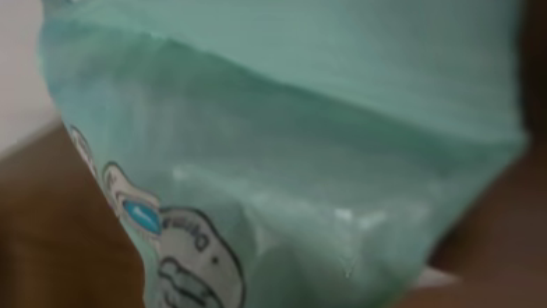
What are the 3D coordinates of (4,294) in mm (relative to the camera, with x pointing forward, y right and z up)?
(524, -326, -171)

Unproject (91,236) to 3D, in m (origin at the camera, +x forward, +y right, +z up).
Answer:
(0.386, -0.160, -0.072)

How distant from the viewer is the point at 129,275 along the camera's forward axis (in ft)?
1.114

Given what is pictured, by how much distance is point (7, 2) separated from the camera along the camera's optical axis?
236 millimetres

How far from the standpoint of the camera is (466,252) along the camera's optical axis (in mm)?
178

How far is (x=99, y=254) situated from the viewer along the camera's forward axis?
0.374 m

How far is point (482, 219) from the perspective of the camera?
17.6cm

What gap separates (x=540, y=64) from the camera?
0.167 metres

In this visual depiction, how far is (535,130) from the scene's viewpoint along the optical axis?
166 mm

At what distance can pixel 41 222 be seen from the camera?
467 millimetres

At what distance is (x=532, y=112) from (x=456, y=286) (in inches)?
2.76

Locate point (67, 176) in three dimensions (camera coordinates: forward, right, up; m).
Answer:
(0.430, -0.203, -0.022)

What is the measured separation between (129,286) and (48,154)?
0.212 meters

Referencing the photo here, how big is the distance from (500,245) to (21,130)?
45.5 cm

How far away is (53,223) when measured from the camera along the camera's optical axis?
0.443 meters

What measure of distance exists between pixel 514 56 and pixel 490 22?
0.017 metres
